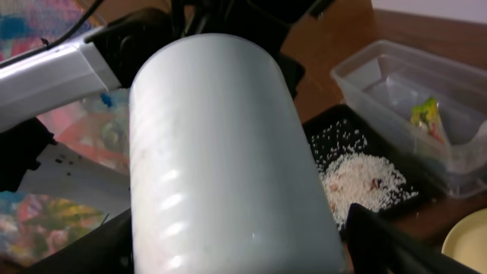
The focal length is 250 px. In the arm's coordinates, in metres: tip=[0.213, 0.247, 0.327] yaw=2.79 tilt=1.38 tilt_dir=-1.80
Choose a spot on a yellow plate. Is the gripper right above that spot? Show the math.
Yellow plate: pixel (466, 240)
Where the gripper would land: (240, 226)
Gap right in the picture: about 0.134 m
Gap up in the picture: about 0.112 m, after correcting for the viewing angle (in raw pixels, the point is below the landing spot)
Picture right, in the arm's axes = (cos(yaw), sin(yaw)) = (cos(2.79), sin(2.79)) = (-0.939, 0.344)
Picture up, in the arm's axes = (-sin(yaw), cos(yaw)) = (-0.344, -0.939)
Move = gap right * picture right + gap up * picture up = 0.134 * (-0.939, 0.344) + 0.112 * (-0.344, -0.939) = (-0.164, -0.059) m
Target = tip + move = (0.213, 0.247) + (-0.164, -0.059) = (0.049, 0.188) m
Distance to move = sqrt((-0.164)^2 + (-0.059)^2) = 0.174 m
Lined up (within 0.02 m)? 0.174 >= 0.02, so no
